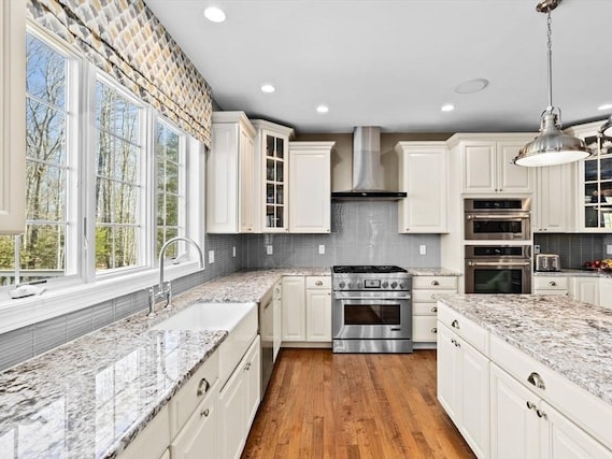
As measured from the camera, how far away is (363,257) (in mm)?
4306

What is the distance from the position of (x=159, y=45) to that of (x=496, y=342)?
8.05 feet

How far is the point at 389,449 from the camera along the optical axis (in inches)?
79.5

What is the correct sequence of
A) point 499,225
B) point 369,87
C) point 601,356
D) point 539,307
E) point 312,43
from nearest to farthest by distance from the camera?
point 601,356, point 539,307, point 312,43, point 369,87, point 499,225

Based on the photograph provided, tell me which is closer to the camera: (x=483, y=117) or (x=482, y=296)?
(x=482, y=296)

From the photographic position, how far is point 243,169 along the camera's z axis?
10.7 feet

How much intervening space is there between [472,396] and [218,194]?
2502 mm

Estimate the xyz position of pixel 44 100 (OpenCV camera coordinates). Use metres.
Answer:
(-1.11, -0.55, 1.43)

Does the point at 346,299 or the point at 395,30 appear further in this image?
the point at 346,299

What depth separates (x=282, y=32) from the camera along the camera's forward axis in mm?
2108

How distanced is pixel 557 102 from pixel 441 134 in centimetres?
128

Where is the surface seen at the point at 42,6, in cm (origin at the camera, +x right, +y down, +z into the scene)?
(-92, -78, 117)

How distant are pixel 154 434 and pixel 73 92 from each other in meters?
1.52

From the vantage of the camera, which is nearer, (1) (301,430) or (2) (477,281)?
(1) (301,430)

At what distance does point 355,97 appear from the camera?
3.13m

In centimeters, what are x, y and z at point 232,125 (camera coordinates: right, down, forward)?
(-68, -98, 311)

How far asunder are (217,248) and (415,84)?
2415mm

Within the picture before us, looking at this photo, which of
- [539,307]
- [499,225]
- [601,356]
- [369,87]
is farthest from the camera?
[499,225]

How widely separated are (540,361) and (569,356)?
0.09 metres

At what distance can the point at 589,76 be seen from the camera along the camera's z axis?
2674mm

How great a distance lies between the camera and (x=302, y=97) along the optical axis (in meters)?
3.14

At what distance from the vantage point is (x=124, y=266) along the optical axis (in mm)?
2039

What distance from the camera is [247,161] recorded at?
3.42 m
